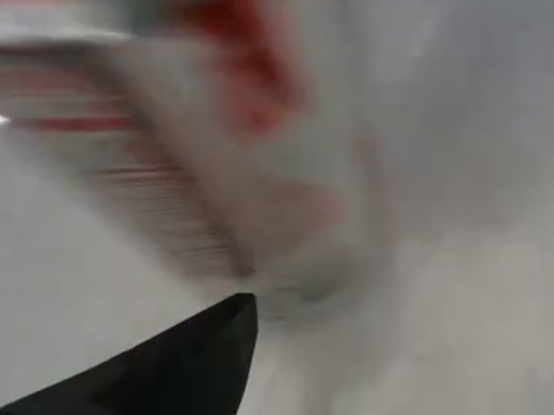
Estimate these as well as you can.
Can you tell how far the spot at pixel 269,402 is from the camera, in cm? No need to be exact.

Around 13 cm.

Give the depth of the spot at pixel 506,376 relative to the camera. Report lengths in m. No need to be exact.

It's about 0.12 m away.

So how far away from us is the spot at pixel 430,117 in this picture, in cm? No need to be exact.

Its depth is about 17 cm.

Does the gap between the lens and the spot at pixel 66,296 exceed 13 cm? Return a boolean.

true

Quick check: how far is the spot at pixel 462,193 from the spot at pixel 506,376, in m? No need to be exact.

Around 0.06 m.

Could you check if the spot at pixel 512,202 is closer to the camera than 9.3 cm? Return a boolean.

false

